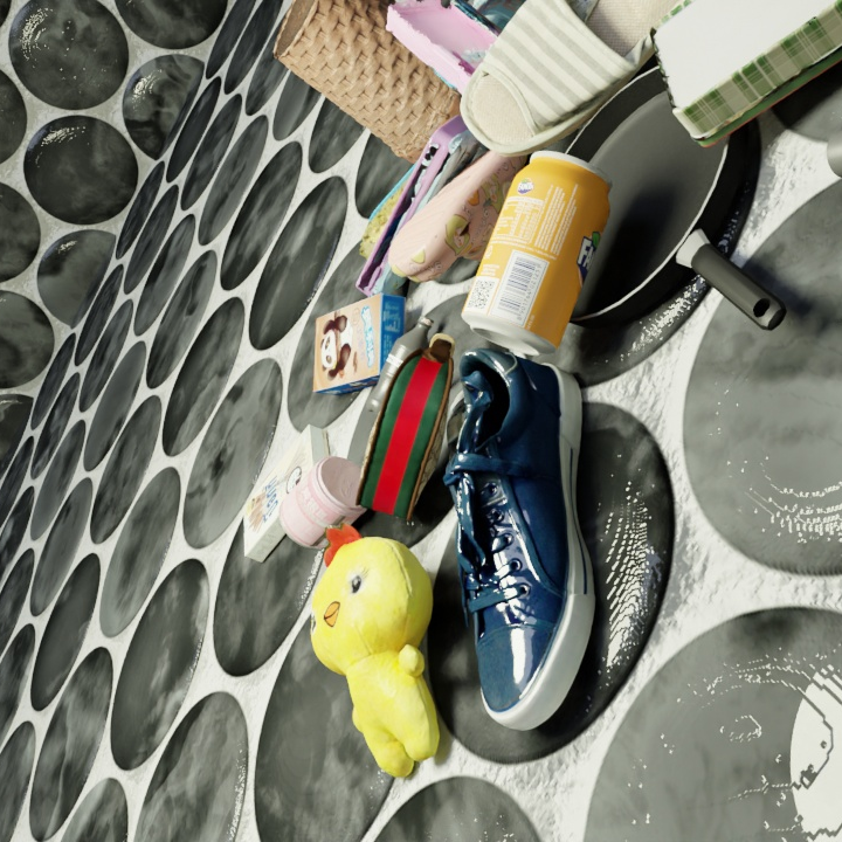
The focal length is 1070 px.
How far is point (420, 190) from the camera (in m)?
1.091
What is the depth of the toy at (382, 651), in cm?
86.5
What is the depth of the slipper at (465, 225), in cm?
102.6
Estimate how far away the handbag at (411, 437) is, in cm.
95.6
